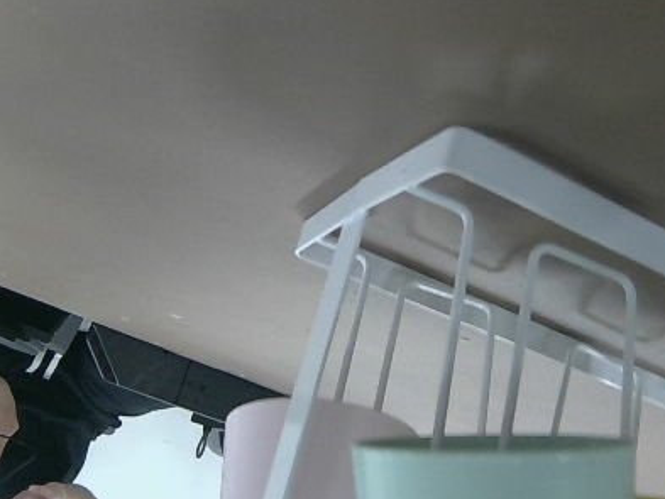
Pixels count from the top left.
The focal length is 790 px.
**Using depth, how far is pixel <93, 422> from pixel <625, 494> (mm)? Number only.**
1715

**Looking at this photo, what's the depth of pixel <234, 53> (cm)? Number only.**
22

